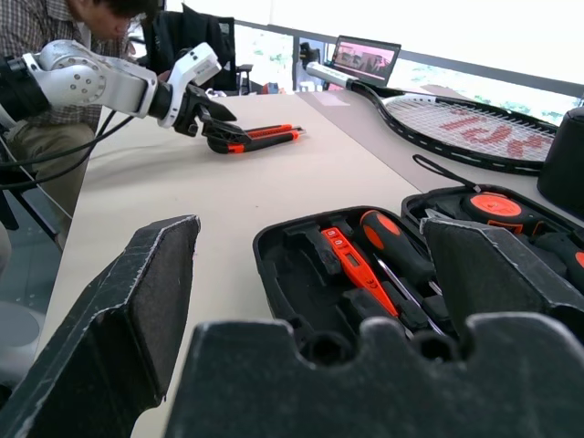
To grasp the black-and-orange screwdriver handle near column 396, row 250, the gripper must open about 27 mm.
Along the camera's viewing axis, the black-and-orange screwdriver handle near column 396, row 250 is 295 mm out.
